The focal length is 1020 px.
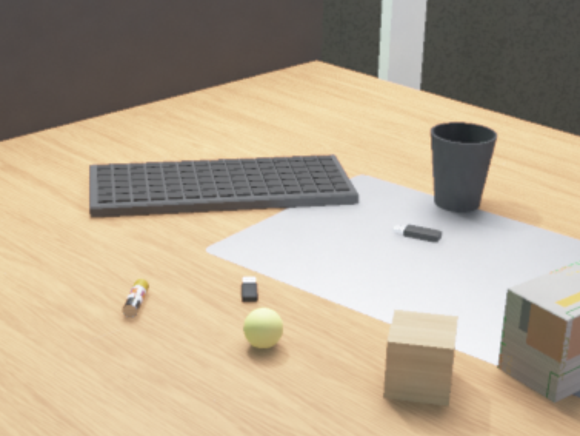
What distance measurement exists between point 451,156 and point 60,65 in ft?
1.814

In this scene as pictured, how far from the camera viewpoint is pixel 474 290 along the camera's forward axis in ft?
3.249

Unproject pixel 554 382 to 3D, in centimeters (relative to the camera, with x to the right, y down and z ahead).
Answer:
(21.2, 13.2, 80.9)

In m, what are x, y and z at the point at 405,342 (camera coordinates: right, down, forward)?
(0.090, 0.098, 0.796)

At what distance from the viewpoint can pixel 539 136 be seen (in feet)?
4.616

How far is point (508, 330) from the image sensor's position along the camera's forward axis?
83.9cm

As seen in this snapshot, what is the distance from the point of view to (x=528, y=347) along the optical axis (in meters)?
0.824

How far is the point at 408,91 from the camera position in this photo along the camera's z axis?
1.582 meters

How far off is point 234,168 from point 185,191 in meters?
0.090

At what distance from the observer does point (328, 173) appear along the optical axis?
121.9 cm

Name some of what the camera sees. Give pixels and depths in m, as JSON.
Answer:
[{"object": "ball", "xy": [263, 328], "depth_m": 0.867}, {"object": "USB stick", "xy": [419, 233], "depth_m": 1.089}, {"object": "keyboard", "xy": [217, 185], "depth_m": 1.177}]

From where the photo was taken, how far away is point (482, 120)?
1.462 meters

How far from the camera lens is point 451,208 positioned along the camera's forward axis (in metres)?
1.162

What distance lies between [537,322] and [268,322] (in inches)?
8.85
